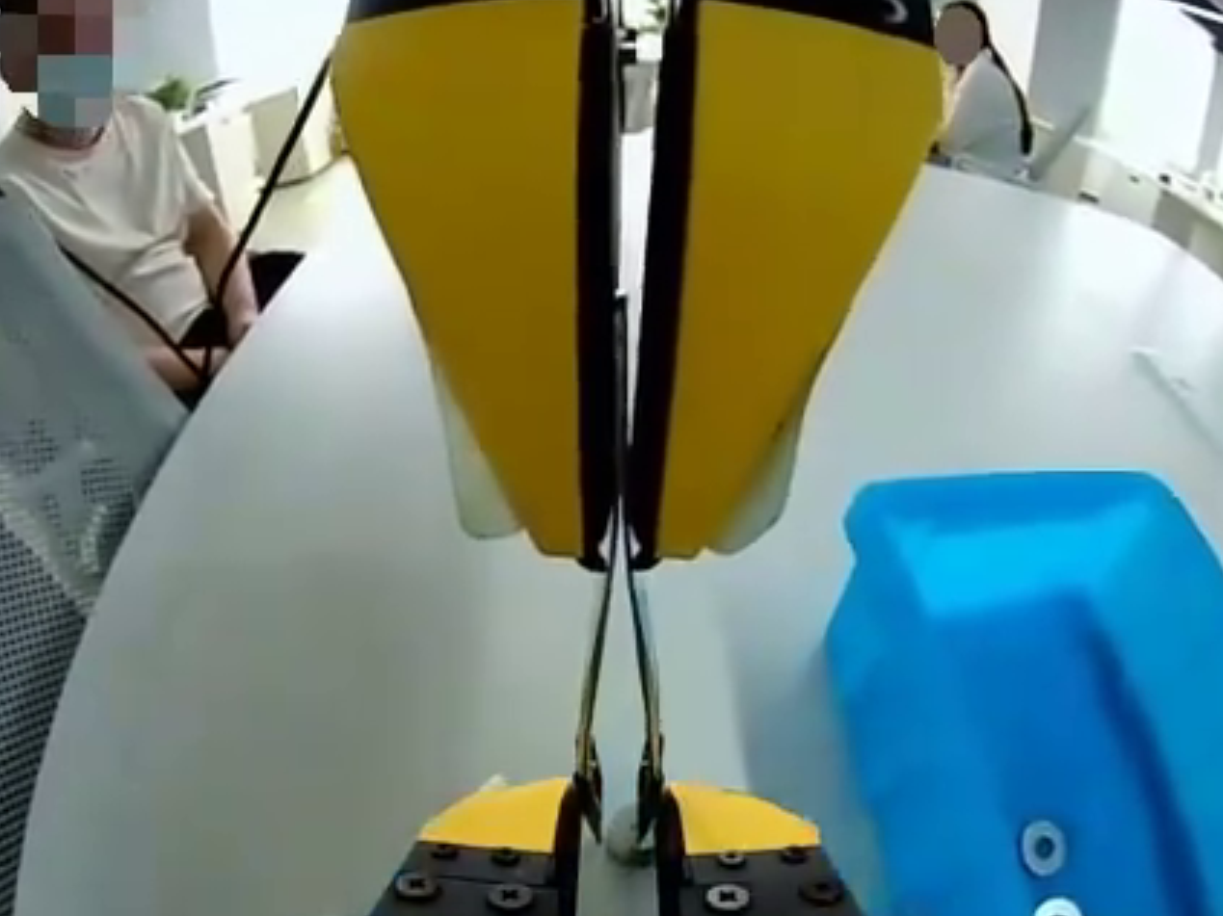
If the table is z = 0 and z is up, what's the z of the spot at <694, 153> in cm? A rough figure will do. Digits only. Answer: 13
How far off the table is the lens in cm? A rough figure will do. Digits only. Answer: 14
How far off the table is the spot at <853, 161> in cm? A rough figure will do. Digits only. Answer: 13
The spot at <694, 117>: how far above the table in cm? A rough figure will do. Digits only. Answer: 14
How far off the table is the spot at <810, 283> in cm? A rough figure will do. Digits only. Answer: 12
